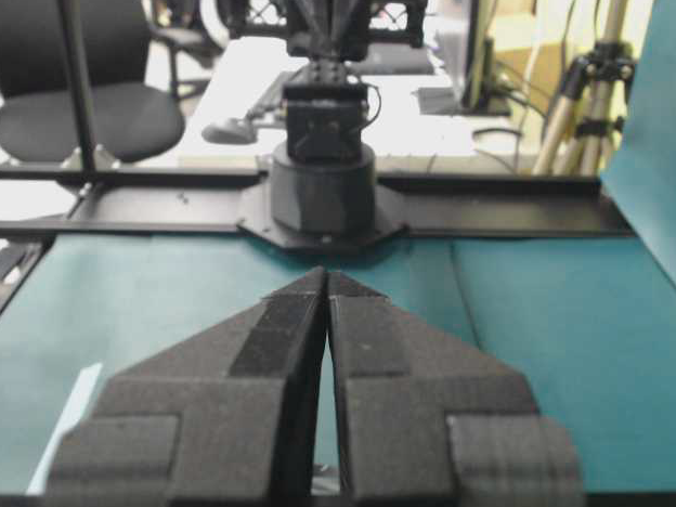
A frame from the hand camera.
For this image, determine the depth of the spot at pixel (345, 161). Measure in centimeters.
Answer:
70.1
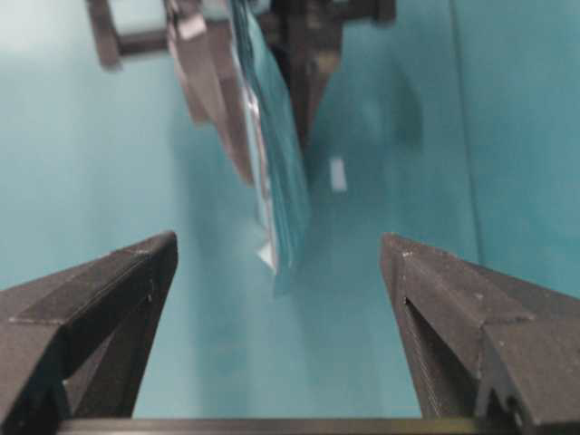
For this image, determine the depth of the spot at pixel (123, 350). Measure in centimeters.
Answer:
12.6
